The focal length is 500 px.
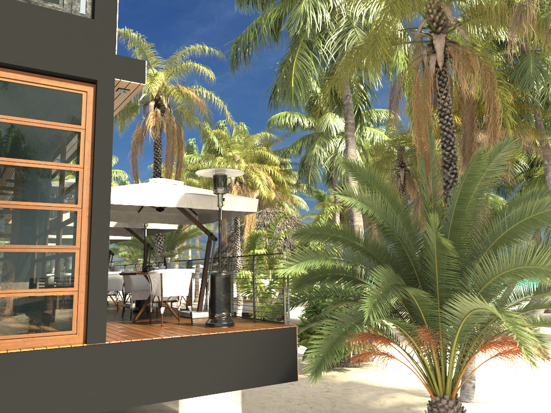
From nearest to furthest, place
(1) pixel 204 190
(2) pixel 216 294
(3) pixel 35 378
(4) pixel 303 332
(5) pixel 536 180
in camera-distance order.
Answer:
(3) pixel 35 378 → (2) pixel 216 294 → (1) pixel 204 190 → (4) pixel 303 332 → (5) pixel 536 180

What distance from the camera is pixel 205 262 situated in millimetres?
8621

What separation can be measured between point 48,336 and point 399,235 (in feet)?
15.8

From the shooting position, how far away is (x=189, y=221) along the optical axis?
387 inches

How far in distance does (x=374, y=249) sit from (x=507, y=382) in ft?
18.2

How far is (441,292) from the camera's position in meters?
7.18

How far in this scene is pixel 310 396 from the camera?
10.1 metres

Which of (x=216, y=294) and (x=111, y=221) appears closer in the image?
(x=216, y=294)

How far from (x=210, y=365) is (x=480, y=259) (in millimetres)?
3789

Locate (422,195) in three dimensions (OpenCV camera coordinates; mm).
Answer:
(2553, -187, 8661)

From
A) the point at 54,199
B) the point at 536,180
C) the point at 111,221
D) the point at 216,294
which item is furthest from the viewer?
the point at 536,180

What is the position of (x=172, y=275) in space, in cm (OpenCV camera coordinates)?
(-145, 97, 708)

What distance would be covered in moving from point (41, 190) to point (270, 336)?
3282 millimetres

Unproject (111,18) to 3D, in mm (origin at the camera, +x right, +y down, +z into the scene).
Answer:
(-1939, -2227, 5882)

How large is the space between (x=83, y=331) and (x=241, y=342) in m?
1.90

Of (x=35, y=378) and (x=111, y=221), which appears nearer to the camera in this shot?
(x=35, y=378)

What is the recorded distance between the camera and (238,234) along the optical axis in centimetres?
2475

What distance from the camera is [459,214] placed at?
7059 mm

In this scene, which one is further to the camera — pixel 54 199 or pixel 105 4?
pixel 105 4

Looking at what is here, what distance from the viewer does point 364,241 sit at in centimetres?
823

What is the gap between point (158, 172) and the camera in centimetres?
2185

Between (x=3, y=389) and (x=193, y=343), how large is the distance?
1987mm

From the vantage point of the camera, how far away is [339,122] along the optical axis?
30.1 meters
